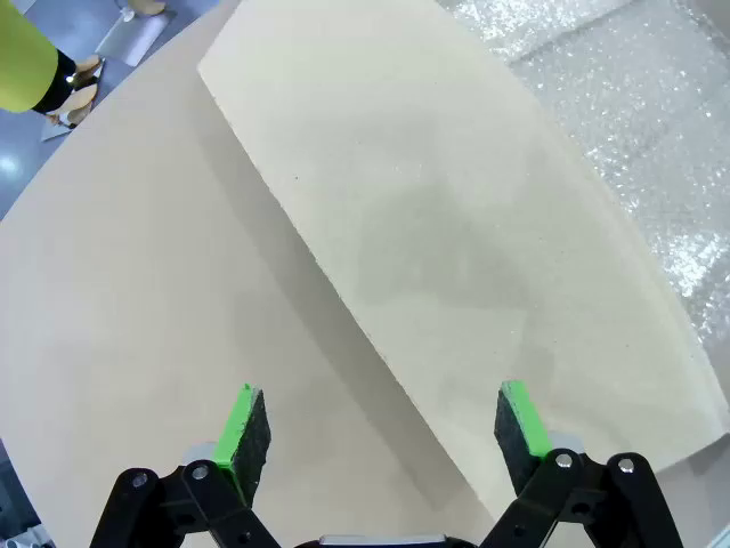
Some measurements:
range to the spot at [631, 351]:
135 millimeters.
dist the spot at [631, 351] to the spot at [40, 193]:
455 millimeters.
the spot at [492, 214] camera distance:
157 millimeters.
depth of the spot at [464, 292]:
168 millimeters.
